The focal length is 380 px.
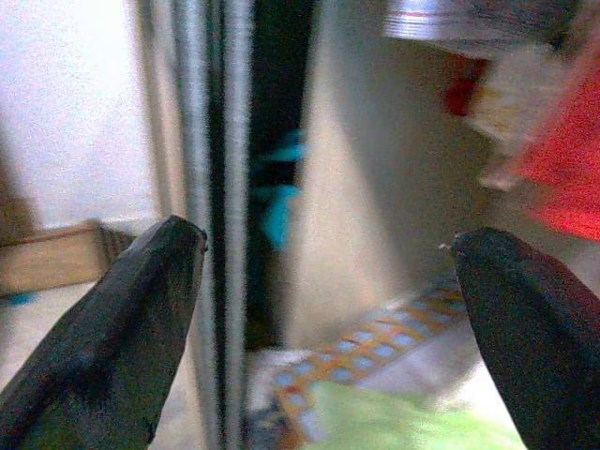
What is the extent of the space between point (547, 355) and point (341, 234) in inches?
18.97

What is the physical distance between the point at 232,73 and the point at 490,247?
0.271 m

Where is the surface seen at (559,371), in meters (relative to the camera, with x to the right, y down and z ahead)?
(0.044, 0.026, 0.065)

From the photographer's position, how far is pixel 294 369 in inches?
25.01

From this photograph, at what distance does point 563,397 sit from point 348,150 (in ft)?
1.396

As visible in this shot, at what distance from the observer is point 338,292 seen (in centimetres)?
62.0

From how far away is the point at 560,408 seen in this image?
65mm

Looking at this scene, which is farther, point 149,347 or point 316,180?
point 316,180

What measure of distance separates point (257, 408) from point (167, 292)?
61.5cm

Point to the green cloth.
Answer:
[403, 423]

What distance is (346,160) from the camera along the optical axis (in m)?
0.480

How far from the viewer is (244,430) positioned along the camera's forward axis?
0.622 metres

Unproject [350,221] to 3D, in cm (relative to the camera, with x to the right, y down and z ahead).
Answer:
(7.1, 0.2, 54.2)

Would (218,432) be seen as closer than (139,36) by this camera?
Yes

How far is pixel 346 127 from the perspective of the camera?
0.452 meters

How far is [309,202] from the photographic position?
494mm

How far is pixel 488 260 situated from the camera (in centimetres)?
8.2

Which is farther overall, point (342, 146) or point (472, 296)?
point (342, 146)
